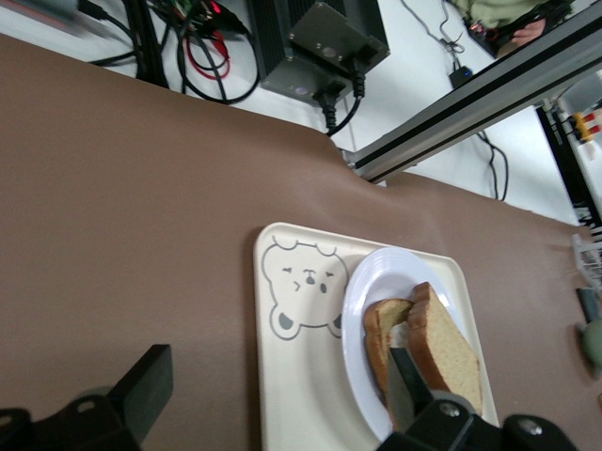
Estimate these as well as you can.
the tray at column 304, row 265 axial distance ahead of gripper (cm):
22
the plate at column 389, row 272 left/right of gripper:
right
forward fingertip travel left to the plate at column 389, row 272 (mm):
262
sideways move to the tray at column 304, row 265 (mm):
right by 10
